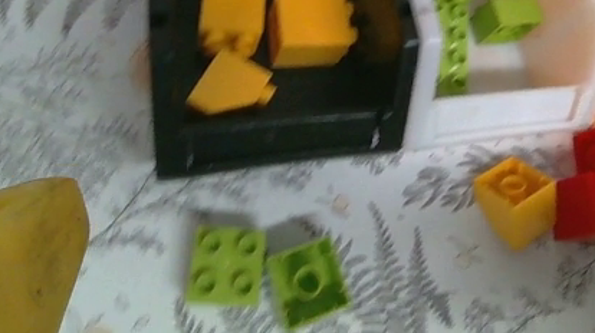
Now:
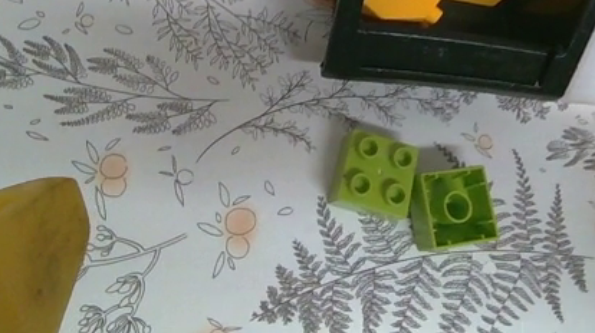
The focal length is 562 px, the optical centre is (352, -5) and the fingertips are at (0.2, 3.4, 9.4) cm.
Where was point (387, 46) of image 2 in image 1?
[215, 141]
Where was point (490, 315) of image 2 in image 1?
out of view
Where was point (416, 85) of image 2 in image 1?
[257, 167]
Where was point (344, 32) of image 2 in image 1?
[166, 141]
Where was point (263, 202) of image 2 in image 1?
[116, 319]
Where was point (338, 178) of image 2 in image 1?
[188, 279]
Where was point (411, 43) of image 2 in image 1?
[238, 134]
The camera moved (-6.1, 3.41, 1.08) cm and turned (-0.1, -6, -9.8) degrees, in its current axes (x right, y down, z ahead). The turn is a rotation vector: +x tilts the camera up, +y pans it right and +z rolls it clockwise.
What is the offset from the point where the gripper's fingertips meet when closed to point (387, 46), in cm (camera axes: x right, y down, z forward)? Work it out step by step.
Match in image 1: (215, 141)
Lens distortion: small
Without the rotation = (215, 141) rotated by (0.1, 6, 9.8) degrees = (254, 117)
Shift in x = 254 - 387 = -133 px
Pixels from centre = 254 - 352 = -98 px
Depth = (focal length * move right - pixels from centre * move ahead) / shift = (562 * (-6.1) - (-98) * 1.08) / (-133) = (-3428.2 - (-105.84)) / (-133) = -3322.36 / (-133) = 25.0 cm
Right of the camera = (x - centre x) * depth / focal length = (387 - 352) * 25.0 / 562 = 1.6 cm
Down from the camera = (y - centre y) * depth / focal length = (46 - (-5)) * 25.0 / 562 = 2.3 cm
From the fingertips = (right, down, depth) - fingertips = (1.6, 2.3, 25.0) - (0.2, 3.4, 9.4) = (1.4, -1.1, 15.6) cm
If I closed now, would that point be between the fingertips? no
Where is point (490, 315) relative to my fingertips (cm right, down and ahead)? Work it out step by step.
Match in image 1: out of view, so can't triangulate
Depth by eye: about 24.8 cm
Right of the camera: about 6.2 cm
Down from the camera: about 14.3 cm
From the fingertips = (right, down, depth) - fingertips = (6.2, 14.3, 24.8) - (0.2, 3.4, 9.4) = (6.0, 10.9, 15.4) cm
If I closed now, would that point be between the fingertips? no
